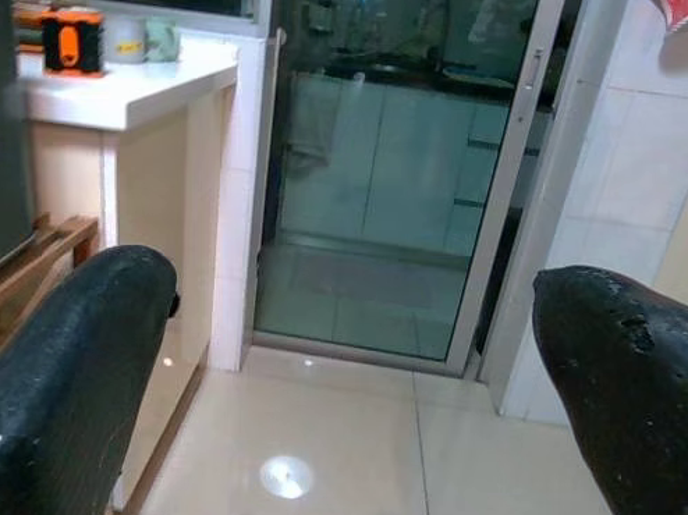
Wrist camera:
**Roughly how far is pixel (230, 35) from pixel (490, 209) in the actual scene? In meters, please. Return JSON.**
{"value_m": 0.706}

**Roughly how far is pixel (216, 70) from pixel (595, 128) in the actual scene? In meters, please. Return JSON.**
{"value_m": 0.729}

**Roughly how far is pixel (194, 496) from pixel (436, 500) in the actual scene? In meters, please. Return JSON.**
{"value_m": 0.464}

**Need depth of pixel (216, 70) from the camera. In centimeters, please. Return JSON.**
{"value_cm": 98.5}

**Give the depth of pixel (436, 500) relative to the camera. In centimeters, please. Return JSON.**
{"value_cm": 113.1}

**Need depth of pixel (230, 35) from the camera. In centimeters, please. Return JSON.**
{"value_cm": 108.1}

